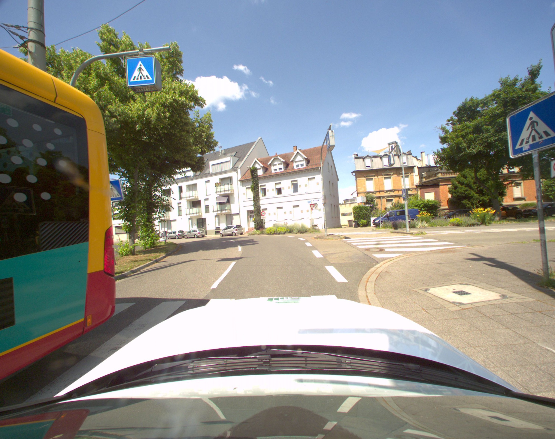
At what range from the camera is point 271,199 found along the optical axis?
31.4 metres

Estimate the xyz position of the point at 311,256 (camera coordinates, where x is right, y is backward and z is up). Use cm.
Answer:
(112, -781, -141)

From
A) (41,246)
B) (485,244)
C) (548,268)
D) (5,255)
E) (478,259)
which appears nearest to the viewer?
(5,255)

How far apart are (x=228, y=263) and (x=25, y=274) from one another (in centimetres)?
561

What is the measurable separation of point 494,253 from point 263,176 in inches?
1110

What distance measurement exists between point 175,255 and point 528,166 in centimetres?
2683

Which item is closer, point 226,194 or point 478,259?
point 478,259

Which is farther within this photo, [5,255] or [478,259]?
[478,259]

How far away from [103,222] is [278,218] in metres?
28.7

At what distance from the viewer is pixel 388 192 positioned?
2984 centimetres

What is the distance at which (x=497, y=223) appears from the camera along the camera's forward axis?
16389 mm

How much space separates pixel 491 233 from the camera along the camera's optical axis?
1081 centimetres

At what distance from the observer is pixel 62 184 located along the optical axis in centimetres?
251

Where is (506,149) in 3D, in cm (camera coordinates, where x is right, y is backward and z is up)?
(428, -394, 129)

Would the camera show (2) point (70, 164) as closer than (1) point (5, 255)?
No

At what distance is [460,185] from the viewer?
88.6ft

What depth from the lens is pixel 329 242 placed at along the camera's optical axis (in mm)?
11616

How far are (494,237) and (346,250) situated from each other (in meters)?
7.39

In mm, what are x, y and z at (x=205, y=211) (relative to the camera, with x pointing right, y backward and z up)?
(-13483, -36845, 1188)

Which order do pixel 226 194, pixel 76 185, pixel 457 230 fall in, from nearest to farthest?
1. pixel 76 185
2. pixel 457 230
3. pixel 226 194

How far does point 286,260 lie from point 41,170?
5.98 m

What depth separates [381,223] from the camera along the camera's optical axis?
19.8 metres

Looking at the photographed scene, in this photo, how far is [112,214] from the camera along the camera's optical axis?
265 cm
